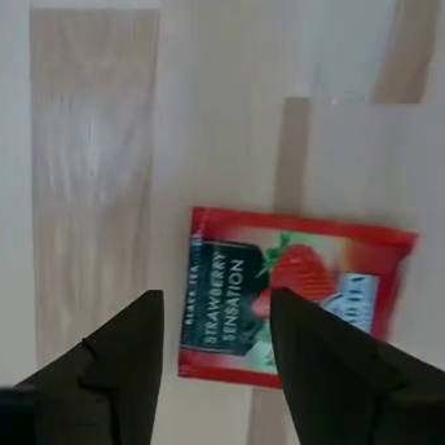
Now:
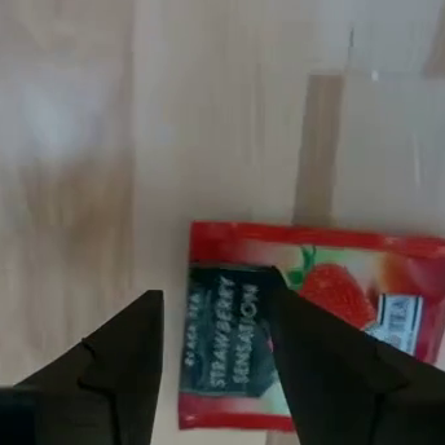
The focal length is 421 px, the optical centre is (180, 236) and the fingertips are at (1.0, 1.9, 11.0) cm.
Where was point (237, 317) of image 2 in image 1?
[227, 285]
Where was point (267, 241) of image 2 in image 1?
[251, 224]
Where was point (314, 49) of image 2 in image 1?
[288, 79]
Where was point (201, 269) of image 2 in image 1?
[199, 245]
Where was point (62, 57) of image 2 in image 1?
[105, 83]
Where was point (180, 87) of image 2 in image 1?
[189, 106]
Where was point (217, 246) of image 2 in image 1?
[213, 227]
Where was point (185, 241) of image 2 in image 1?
[188, 224]
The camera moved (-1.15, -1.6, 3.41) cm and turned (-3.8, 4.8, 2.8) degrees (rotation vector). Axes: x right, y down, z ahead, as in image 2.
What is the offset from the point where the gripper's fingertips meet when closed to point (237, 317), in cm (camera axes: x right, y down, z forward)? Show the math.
Same point in image 1: (227, 285)
Lens distortion: small
Without the rotation = (227, 285) rotated by (3.8, -4.8, -2.8) degrees = (193, 255)
Disparity in y = 255 - 317 = -62 px
Pixels from centre = 255 - 236 = 19 px
Depth = (focal length * move down - pixels from centre * move ahead) / disparity = (421 * (-1.6) - 19 * 3.41) / (-62) = (-673.6 - 64.79) / (-62) = -738.39 / (-62) = 11.9 cm
Right of the camera = (x - centre x) * depth / focal length = (237 - 180) * 11.9 / 421 = 1.6 cm
Down from the camera = (y - centre y) * depth / focal length = (317 - 236) * 11.9 / 421 = 2.3 cm
Offset = (right, down, depth) - fingertips = (1.6, 2.3, 11.9) - (1.0, 1.9, 11.0) = (0.6, 0.4, 0.9) cm
Between the fingers? maybe
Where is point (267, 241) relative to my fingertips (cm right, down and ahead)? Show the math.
Same point in image 1: (251, 224)
Lens distortion: small
Without the rotation = (251, 224) rotated by (3.8, -4.8, -2.8) degrees = (214, 194)
Disparity in x = 214 - 267 = -53 px
Pixels from centre = 214 - 180 = 34 px
Depth = (focal length * move right - pixels from centre * move ahead) / disparity = (421 * (-1.15) - 34 * 3.41) / (-53) = (-484.15 - 115.94) / (-53) = -600.09 / (-53) = 11.3 cm
Right of the camera = (x - centre x) * depth / focal length = (267 - 180) * 11.3 / 421 = 2.3 cm
Down from the camera = (y - centre y) * depth / focal length = (241 - 236) * 11.3 / 421 = 0.1 cm
Offset = (right, down, depth) - fingertips = (2.3, 0.1, 11.3) - (1.0, 1.9, 11.0) = (1.3, -1.8, 0.3) cm
Between the fingers? maybe
